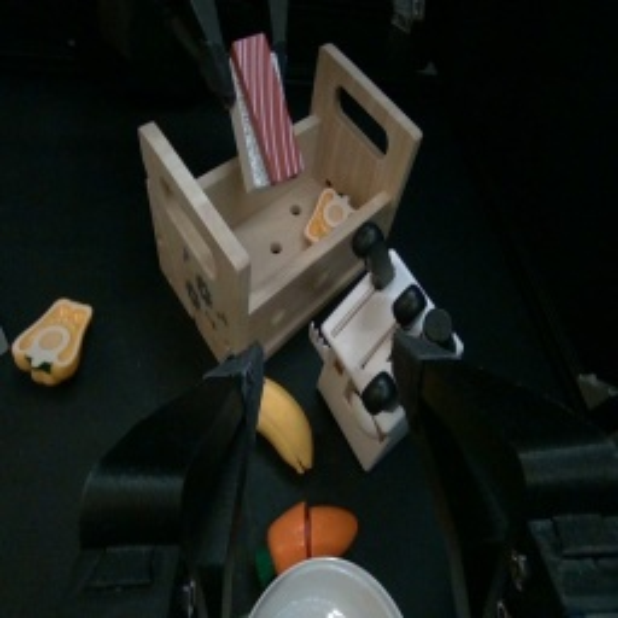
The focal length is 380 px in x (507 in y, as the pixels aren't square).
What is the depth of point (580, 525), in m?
0.070
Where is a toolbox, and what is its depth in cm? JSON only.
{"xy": [242, 261], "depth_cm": 25.7}
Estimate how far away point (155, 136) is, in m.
0.290
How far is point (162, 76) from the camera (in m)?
0.477
